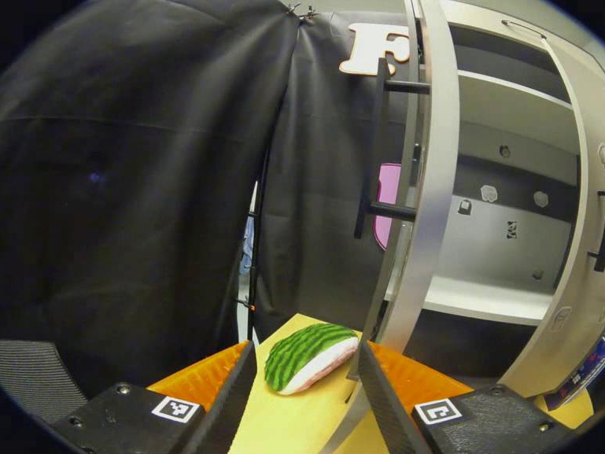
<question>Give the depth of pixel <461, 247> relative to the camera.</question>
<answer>0.530 metres</answer>
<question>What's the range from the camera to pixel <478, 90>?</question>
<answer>0.321 metres</answer>
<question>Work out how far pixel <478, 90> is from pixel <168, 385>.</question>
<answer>0.594 metres</answer>
